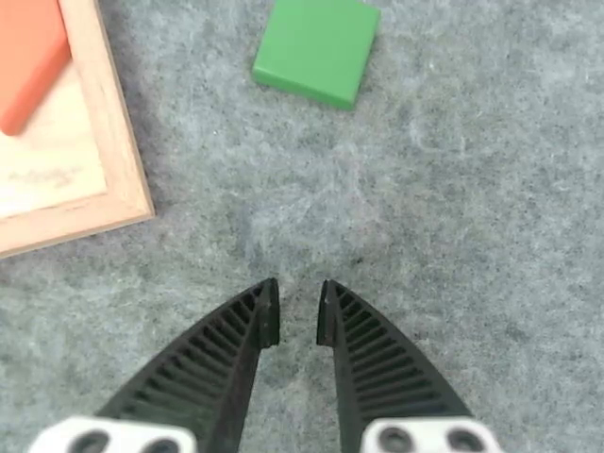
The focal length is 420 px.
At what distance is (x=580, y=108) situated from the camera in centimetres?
16.9

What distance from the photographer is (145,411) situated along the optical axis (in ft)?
0.251

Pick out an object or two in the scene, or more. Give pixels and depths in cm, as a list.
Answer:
- green square (318,48): 14.3 cm

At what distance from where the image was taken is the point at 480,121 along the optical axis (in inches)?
6.35

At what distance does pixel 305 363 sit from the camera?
0.143 metres

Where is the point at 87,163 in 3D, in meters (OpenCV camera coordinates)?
(-0.071, -0.020, 0.135)

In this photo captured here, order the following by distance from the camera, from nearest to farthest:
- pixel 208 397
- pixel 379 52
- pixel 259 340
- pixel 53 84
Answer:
pixel 208 397, pixel 259 340, pixel 53 84, pixel 379 52

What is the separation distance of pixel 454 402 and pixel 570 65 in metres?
0.152

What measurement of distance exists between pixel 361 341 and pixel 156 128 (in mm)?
97

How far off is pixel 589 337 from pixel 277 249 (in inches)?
4.84

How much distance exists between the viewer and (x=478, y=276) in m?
0.156

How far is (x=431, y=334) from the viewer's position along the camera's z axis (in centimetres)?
15.2

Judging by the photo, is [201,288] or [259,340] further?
[201,288]

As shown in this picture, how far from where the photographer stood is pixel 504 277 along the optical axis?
15.8 cm

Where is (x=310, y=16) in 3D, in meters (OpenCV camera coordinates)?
(0.000, -0.071, 0.143)

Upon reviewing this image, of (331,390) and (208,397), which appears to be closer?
(208,397)

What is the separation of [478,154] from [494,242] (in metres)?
0.033

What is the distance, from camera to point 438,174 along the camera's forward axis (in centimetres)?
15.7
